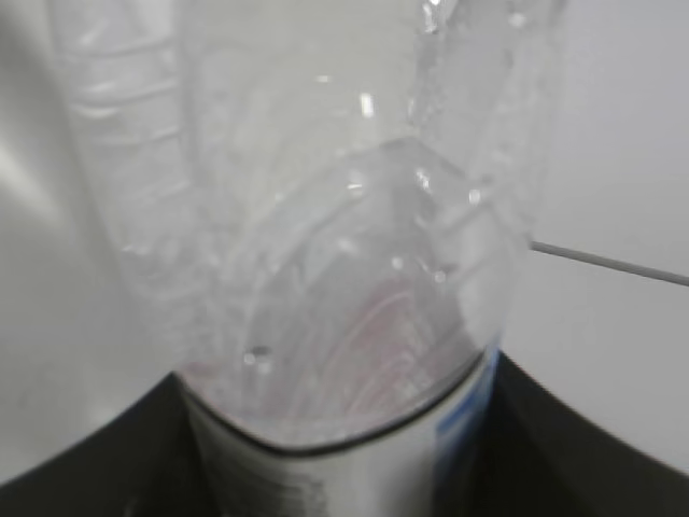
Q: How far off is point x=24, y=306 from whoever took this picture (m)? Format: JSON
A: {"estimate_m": 0.173}
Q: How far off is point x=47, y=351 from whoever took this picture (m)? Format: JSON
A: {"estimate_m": 0.184}
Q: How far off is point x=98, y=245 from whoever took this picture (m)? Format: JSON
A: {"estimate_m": 0.194}
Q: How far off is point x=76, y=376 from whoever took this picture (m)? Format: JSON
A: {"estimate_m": 0.197}
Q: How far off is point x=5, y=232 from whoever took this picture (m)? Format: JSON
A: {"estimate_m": 0.162}
